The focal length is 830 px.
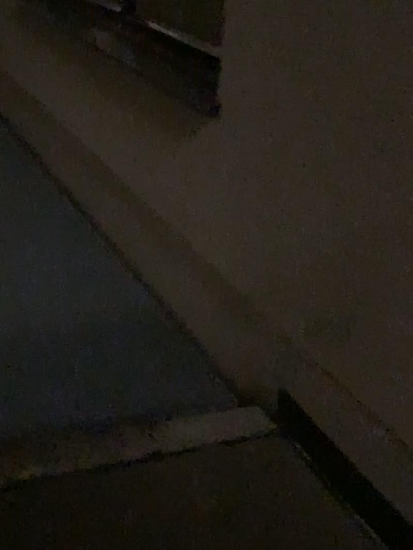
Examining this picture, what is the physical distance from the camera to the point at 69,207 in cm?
400

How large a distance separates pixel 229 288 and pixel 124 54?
1.22 metres

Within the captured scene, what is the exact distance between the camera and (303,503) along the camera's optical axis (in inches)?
83.4

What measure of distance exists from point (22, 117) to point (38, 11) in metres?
0.68

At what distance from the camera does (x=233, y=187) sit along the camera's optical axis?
8.37ft

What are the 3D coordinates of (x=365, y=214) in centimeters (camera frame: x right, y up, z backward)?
(37, 14, -194)

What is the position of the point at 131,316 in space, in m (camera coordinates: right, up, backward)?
(-0.27, -0.15, -2.99)

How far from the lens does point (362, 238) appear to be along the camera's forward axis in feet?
6.44

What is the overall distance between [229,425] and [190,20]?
2.21 metres

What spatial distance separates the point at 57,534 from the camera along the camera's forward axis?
1.95 metres

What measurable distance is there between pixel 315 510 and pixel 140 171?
1.64 metres

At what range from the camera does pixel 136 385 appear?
255cm

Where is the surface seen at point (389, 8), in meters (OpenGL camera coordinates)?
(0.39, 0.57, -1.77)

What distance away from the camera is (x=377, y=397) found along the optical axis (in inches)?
78.1

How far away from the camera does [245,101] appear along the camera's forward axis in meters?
2.43

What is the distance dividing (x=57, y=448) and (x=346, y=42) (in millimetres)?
1281

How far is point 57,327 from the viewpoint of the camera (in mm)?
2847
